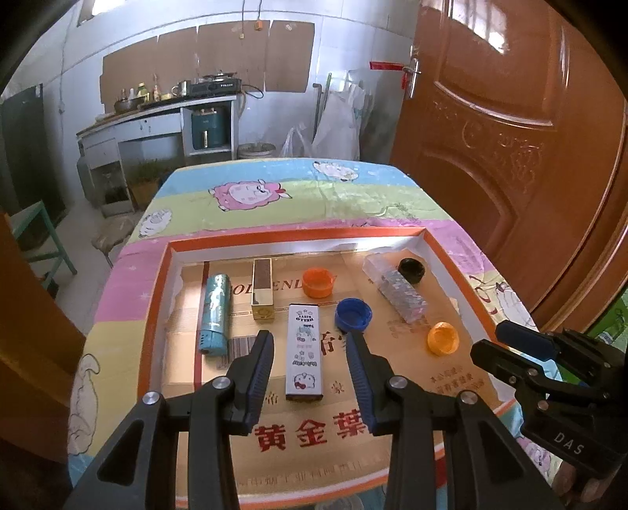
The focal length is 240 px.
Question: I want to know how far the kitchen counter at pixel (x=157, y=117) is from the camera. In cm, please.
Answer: Close to 99.5 cm.

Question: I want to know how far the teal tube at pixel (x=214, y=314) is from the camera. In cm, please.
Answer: Close to 17.9 cm.

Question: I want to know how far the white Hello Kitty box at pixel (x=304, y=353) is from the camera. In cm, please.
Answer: Close to 16.4 cm.

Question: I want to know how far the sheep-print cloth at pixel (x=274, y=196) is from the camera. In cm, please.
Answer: Close to 36.0 cm.

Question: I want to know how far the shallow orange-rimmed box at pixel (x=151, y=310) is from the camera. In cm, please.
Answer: Close to 15.9 cm.

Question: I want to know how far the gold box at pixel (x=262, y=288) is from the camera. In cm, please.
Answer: Close to 19.7 cm.

